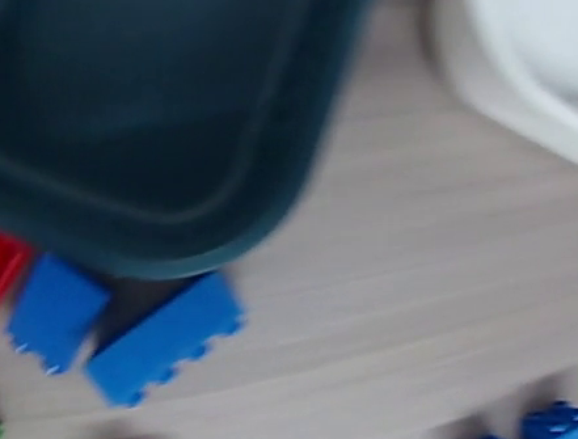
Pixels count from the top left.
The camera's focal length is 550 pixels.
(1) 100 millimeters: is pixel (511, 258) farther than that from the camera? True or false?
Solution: true
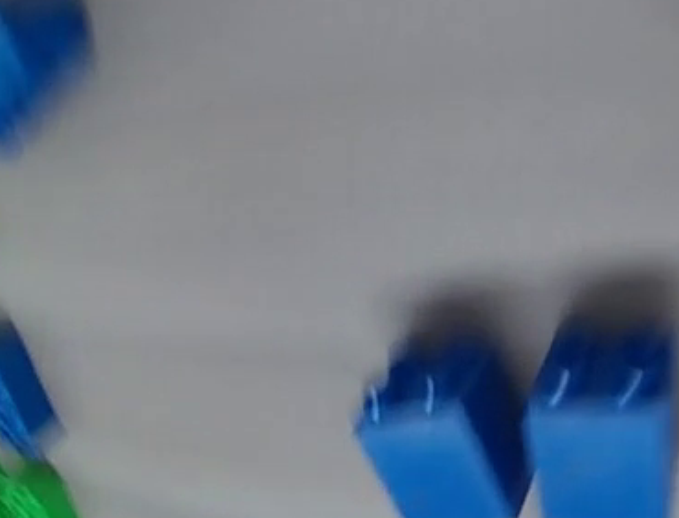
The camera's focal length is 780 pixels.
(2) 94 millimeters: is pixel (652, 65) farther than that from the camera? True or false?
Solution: true
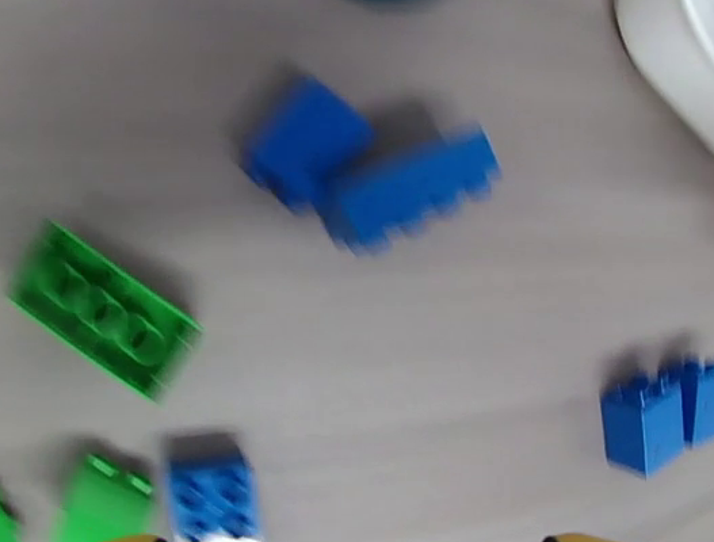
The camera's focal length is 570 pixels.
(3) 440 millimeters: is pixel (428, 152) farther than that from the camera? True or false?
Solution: false
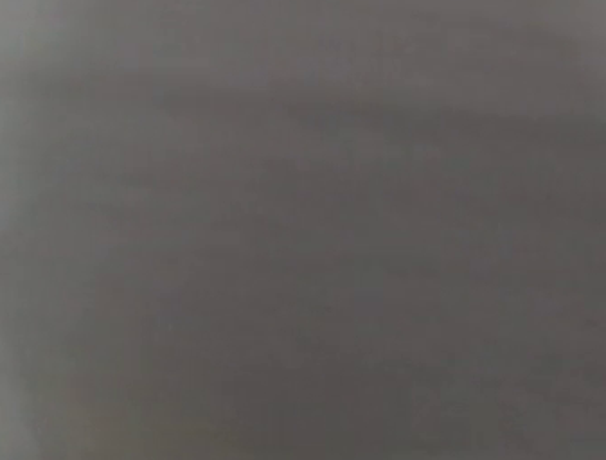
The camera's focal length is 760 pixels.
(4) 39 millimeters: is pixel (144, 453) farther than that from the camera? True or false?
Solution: true
